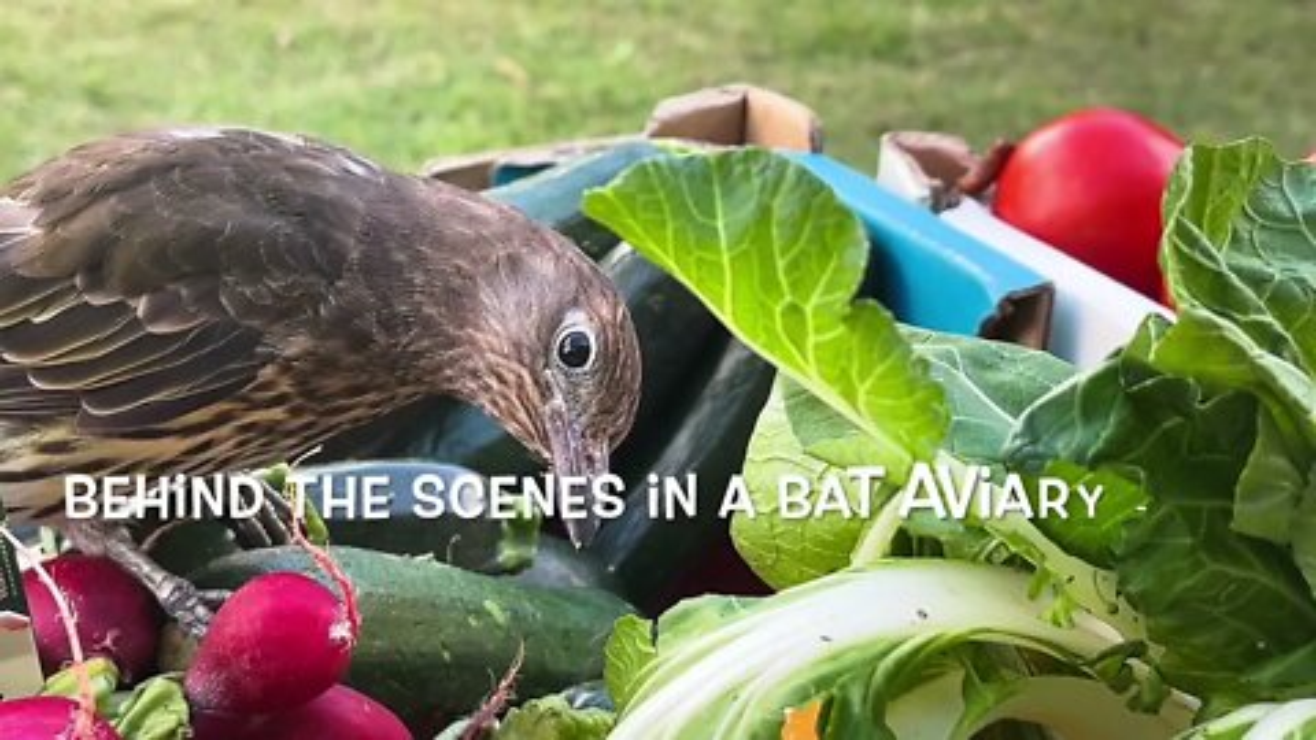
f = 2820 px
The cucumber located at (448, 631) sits 79.0 cm from the camera.
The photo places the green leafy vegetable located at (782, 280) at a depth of 63.8 cm.
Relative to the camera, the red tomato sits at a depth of 107.2 cm.
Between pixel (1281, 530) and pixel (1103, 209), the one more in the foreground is pixel (1281, 530).
